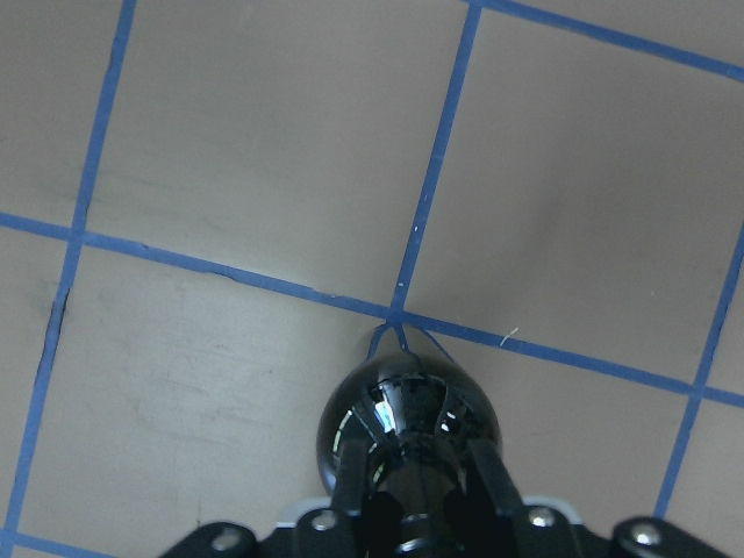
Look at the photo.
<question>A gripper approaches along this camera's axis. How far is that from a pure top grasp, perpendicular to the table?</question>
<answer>4 degrees.</answer>
